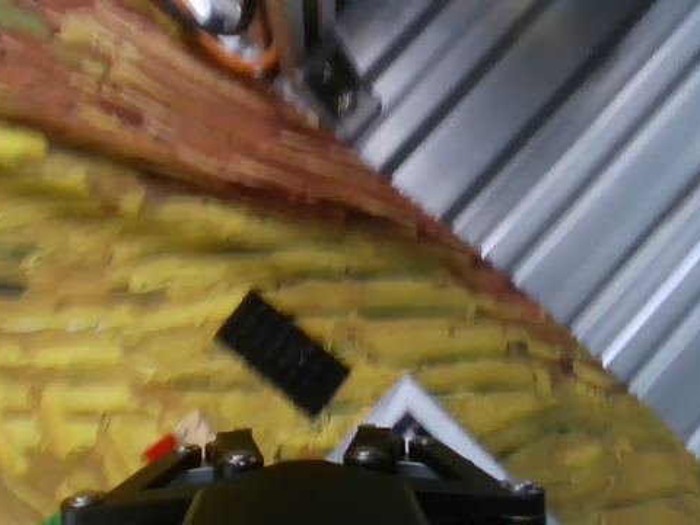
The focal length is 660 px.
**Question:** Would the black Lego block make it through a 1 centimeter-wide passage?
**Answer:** No

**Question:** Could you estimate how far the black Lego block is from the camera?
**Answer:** Around 32.8 centimeters

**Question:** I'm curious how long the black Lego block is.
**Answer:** Around 6.4 centimeters

